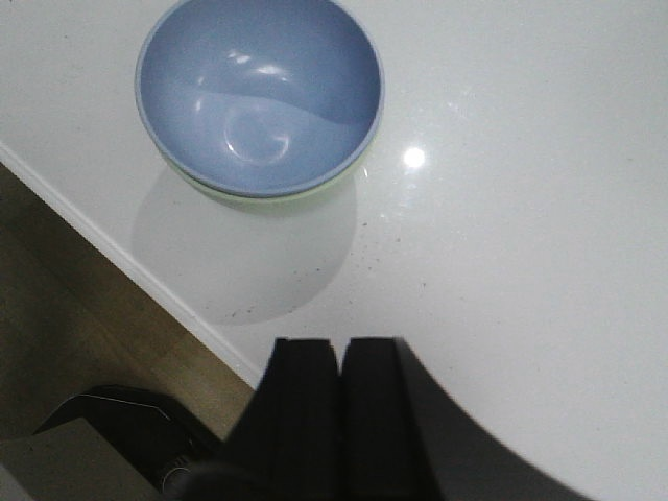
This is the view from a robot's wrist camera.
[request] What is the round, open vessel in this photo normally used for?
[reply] It is normally used for holding or serving food.
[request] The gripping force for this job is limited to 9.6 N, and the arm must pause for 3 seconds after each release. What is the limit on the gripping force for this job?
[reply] The gripping force is limited to 9.6 N.
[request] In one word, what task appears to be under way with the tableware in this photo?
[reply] Stacking
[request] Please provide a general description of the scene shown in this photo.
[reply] A blue bowl rests on a glossy white surface, with a pale green rim visible just beneath it. The dark fingers of a gripper extend into view from the bottom edge. Beyond the edge of the white surface, a brown floor and a black object can be seen at the lower left.
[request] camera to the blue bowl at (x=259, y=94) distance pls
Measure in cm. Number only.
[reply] 34.3
